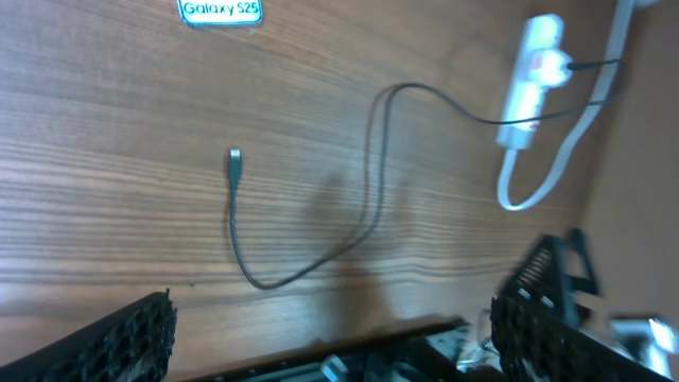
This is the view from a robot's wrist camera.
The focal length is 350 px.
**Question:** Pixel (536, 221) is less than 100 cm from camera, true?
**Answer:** yes

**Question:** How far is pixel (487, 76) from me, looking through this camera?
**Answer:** 50.8 cm

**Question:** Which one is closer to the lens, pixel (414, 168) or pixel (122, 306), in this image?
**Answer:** pixel (122, 306)

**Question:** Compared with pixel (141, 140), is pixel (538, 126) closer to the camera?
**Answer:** no

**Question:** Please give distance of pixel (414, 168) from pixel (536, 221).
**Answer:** 36.8 cm

